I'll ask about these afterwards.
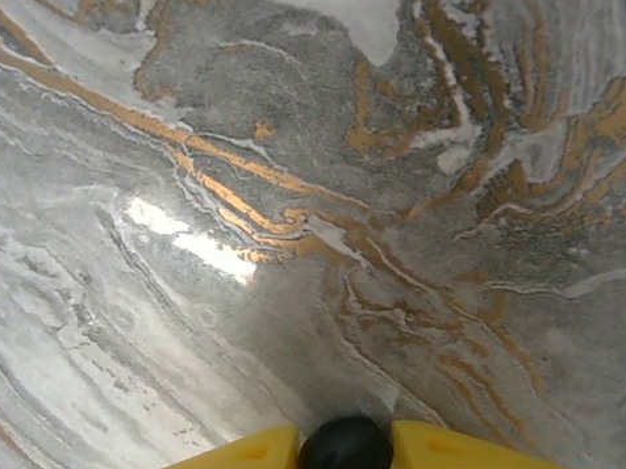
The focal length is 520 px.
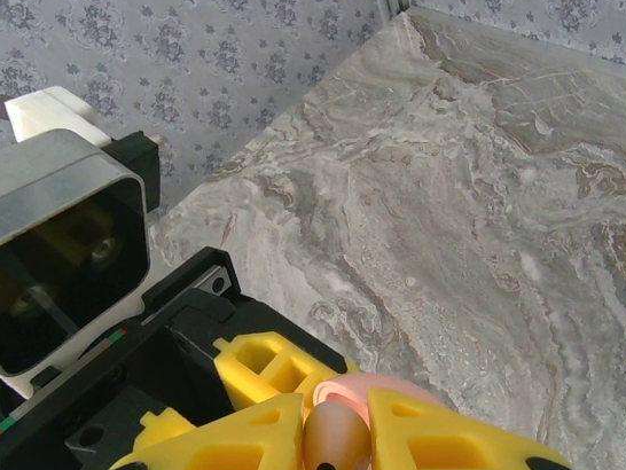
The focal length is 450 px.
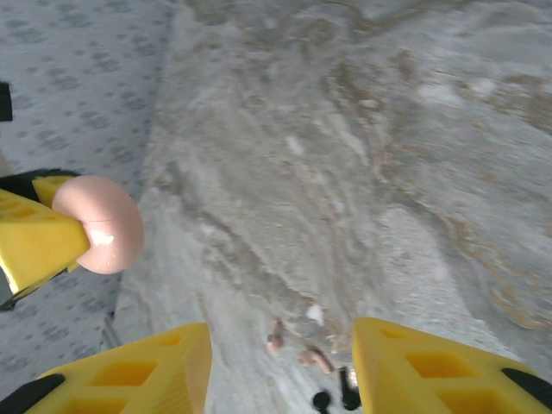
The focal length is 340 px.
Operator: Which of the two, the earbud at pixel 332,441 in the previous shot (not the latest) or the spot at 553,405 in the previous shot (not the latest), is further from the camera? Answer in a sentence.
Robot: It would be the spot at 553,405 in the previous shot (not the latest).
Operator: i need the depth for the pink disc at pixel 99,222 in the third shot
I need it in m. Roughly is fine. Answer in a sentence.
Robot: It's roughly 0.15 meters from the lens.
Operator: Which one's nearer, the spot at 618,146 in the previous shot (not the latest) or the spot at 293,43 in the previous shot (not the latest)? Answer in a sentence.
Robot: It's the spot at 618,146 in the previous shot (not the latest).
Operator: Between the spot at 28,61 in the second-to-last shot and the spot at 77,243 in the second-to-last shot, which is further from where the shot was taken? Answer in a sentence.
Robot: That's the spot at 28,61 in the second-to-last shot.
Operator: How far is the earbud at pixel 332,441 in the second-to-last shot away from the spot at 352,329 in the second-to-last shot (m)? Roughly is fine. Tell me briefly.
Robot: Looks like 0.38 meters.
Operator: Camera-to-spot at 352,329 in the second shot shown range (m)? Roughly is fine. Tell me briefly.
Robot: About 0.45 meters.
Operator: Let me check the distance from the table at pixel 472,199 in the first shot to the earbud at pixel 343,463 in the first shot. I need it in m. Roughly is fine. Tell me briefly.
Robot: Roughly 0.05 meters.
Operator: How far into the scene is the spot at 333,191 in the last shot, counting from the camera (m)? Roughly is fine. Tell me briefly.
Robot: Roughly 0.33 meters from the viewpoint.
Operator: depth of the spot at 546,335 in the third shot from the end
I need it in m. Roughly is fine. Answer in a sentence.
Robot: The spot at 546,335 in the third shot from the end sits about 0.08 meters away.
